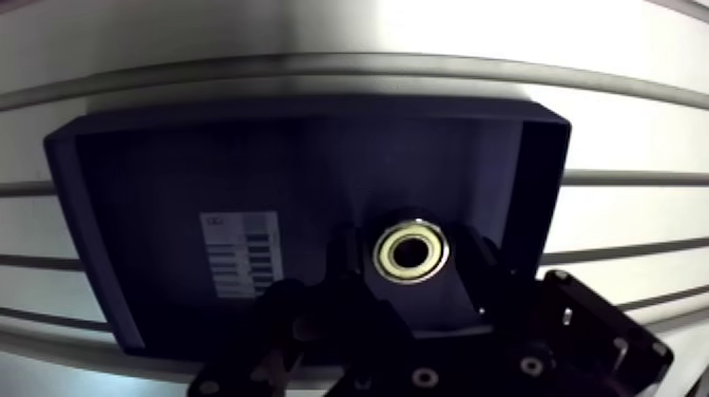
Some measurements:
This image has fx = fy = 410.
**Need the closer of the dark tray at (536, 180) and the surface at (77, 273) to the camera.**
The dark tray at (536, 180) sits closer.

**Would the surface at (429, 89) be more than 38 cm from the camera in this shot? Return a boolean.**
false

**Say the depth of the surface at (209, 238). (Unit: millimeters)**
It's 182 mm away.

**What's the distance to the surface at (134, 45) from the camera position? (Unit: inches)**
Close to 5.7 in.

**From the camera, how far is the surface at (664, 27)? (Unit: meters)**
I'd say 0.141 m.

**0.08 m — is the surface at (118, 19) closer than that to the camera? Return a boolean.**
false

